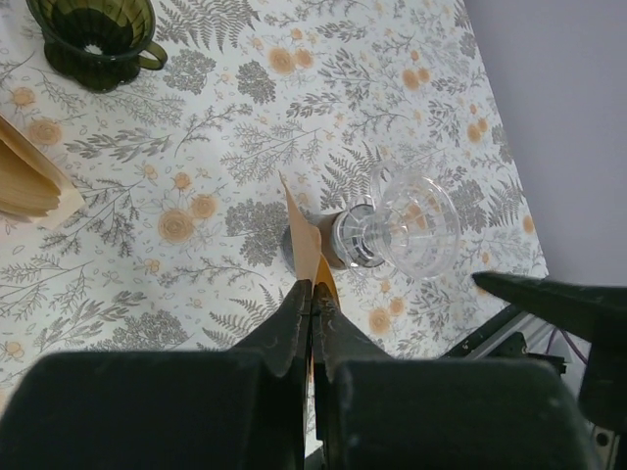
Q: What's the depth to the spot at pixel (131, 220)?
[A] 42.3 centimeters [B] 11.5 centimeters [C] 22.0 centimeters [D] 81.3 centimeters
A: [A]
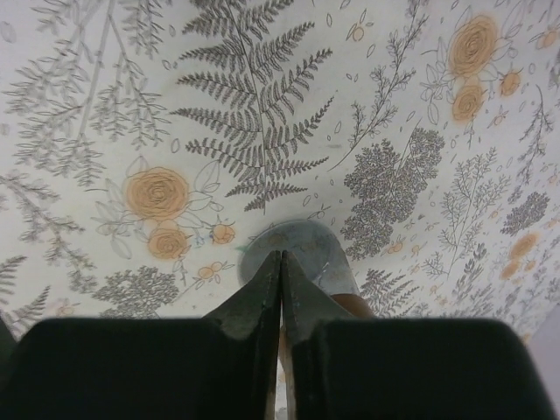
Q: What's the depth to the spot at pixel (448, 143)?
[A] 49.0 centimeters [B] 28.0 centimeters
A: [B]
